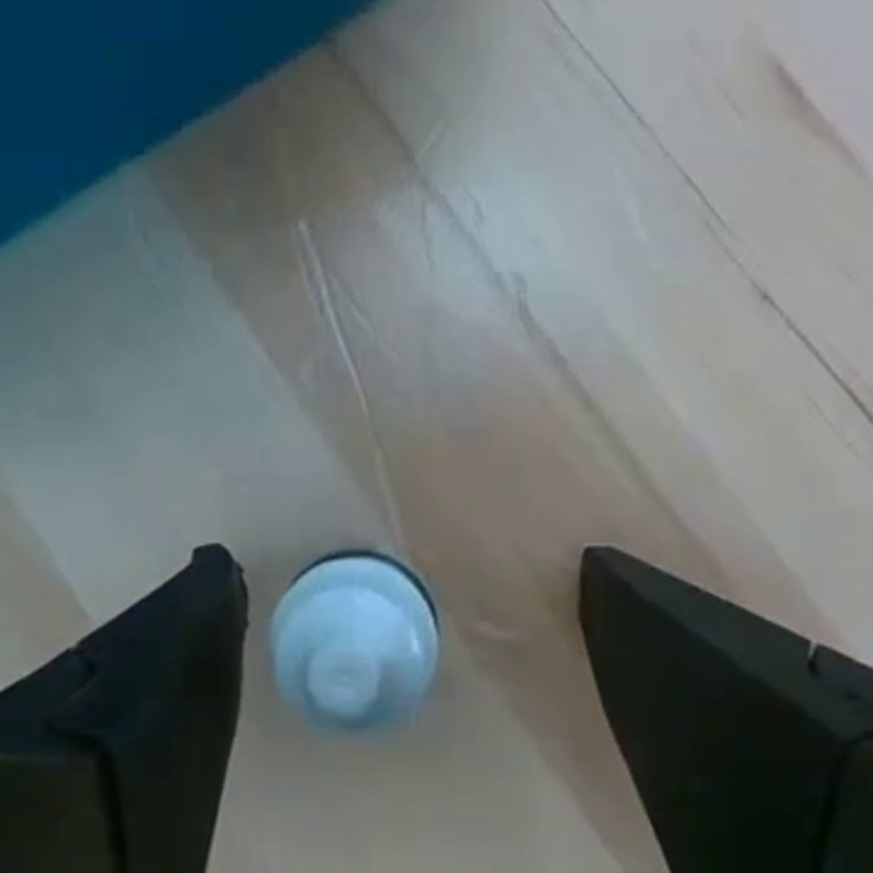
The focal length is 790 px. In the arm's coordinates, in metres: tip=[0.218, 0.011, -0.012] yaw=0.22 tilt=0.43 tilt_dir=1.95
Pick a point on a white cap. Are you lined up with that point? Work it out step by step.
White cap: pixel (355, 631)
Spot straight below the gripper: (416, 573)
Offset right in the picture ≈ -0.007 m
Offset up in the picture ≈ -0.003 m
Picture right, in the arm's axes = (cos(yaw), sin(yaw)) = (cos(0.22), sin(0.22)) = (0.976, 0.218)
Picture up, in the arm's axes = (-sin(yaw), cos(yaw)) = (-0.218, 0.976)
Move = offset right × picture right + offset up × picture up = -0.007 × (0.976, 0.218) + (-0.003) × (-0.218, 0.976) = (-0.006, -0.004) m
New position = tip + move = (0.218, 0.011) + (-0.006, -0.004) = (0.212, 0.007) m
Distance to move = √((-0.006)² + (-0.004)²) = 0.007 m
Lined up (within 0.02 m)? 0.007 < 0.02, so yes
